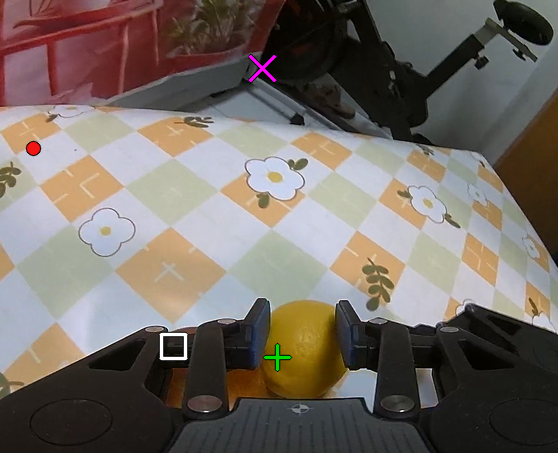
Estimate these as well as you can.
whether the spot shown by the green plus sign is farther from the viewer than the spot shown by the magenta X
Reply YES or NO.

NO

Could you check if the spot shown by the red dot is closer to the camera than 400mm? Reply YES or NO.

YES

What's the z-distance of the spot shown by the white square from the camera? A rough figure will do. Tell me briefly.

The range from the camera to the spot shown by the white square is 92mm.

